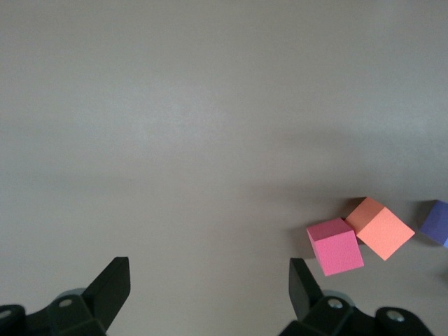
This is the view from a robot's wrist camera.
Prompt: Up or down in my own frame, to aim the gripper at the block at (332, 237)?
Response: down

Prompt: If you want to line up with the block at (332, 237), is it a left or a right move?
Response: right

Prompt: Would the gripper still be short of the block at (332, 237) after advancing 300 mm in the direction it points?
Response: no

